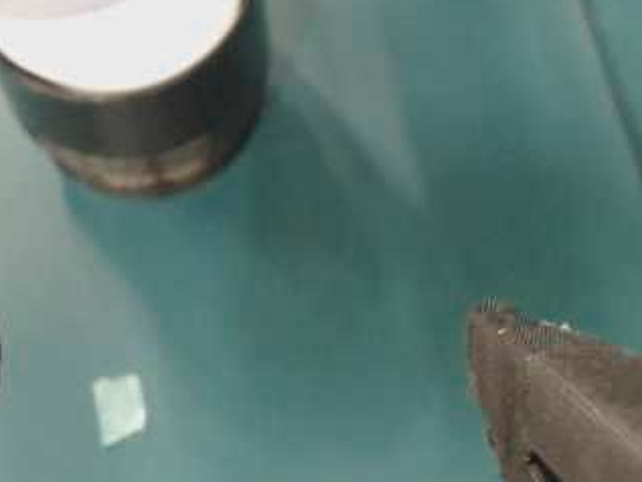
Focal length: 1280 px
What depth does the camera see the surface at column 327, row 183 at? Round it. Spell it out.
=> fourteen inches
What depth does the camera see the surface at column 294, row 205 at? Round it. Spell it out.
=> fourteen inches
What depth does the camera see the surface at column 568, row 100 at? Round it. Spell it out.
=> fourteen inches
What depth does the camera see the surface at column 438, row 359 at? Round it. Spell it out.
=> thirteen inches
